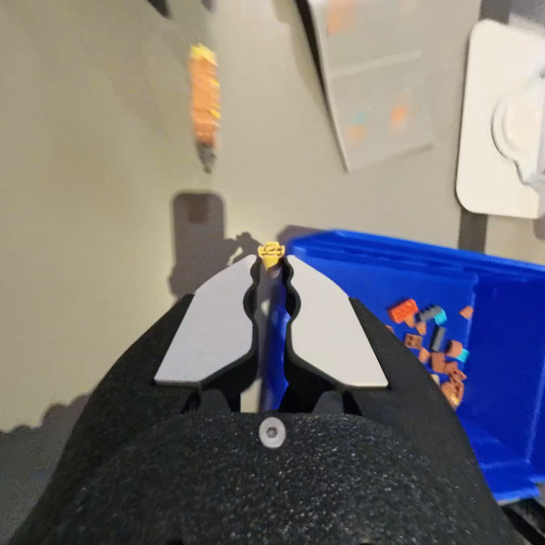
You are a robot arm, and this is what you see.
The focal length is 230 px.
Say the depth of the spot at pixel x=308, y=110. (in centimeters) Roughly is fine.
25

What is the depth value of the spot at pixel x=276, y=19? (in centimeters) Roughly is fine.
23

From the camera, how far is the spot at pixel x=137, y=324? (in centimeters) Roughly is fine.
22

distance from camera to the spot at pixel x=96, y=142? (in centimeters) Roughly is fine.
21

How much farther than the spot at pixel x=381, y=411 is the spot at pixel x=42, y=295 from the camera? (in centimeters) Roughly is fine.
15

